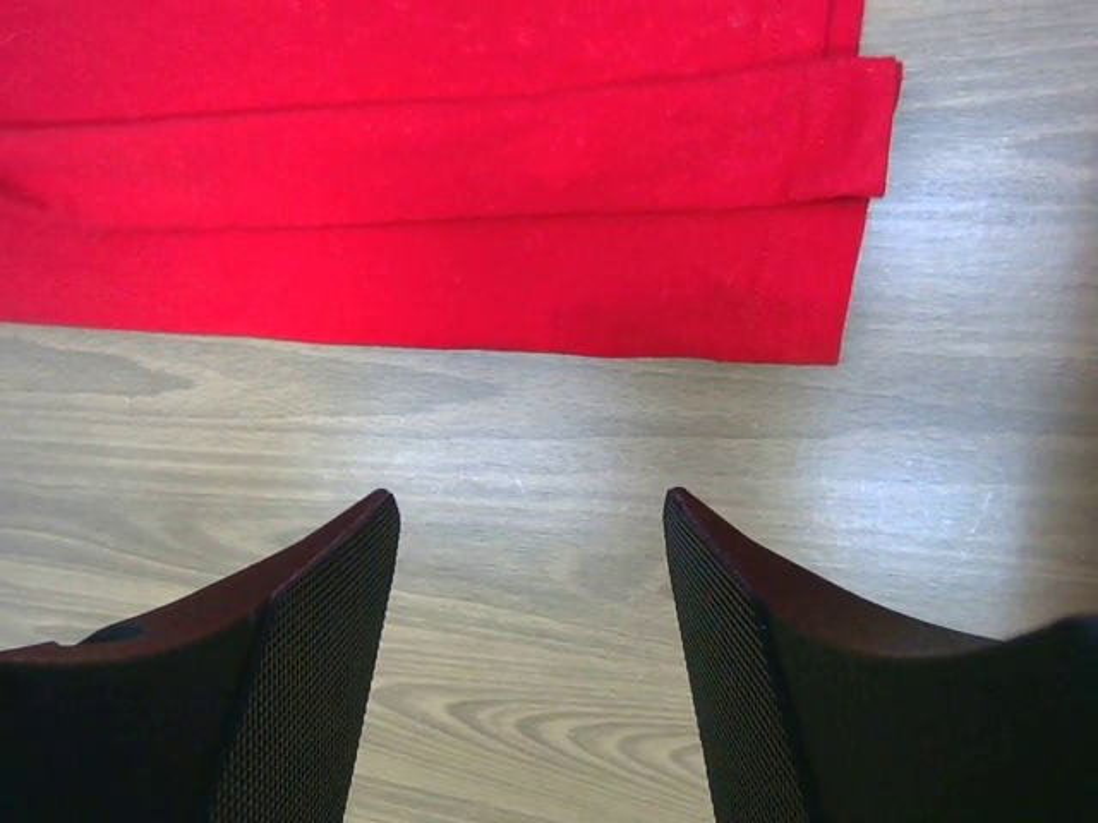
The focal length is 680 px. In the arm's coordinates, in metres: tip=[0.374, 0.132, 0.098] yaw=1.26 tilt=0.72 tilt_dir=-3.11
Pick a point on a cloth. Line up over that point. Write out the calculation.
Cloth: at (620, 179)
Where the gripper would land: (605, 425)
Gap right in the image ≈ 0.005 m
Gap up in the image ≈ 0.078 m
Image right, in the arm's axes = (cos(yaw), sin(yaw)) = (cos(1.26), sin(1.26)) = (0.306, 0.952)
Image up, in the arm's axes = (-sin(yaw), cos(yaw)) = (-0.952, 0.306)
Move = gap right * image right + gap up * image up = 0.005 * (0.306, 0.952) + 0.078 * (-0.952, 0.306) = (-0.073, 0.029) m
Goal = tip + move = (0.374, 0.132) + (-0.073, 0.029) = (0.301, 0.161) m
Length of the move = sqrt((-0.073)^2 + 0.029^2) = 0.079 m
Already lined up (within 0.02 m)? 0.079 >= 0.02, so no
